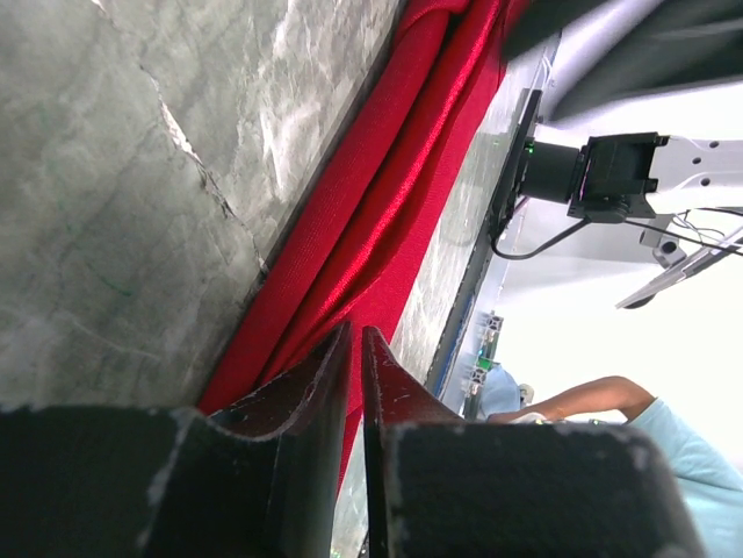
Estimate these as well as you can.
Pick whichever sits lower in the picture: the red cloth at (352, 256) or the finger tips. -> the finger tips
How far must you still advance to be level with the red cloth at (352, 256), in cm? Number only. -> 0.5
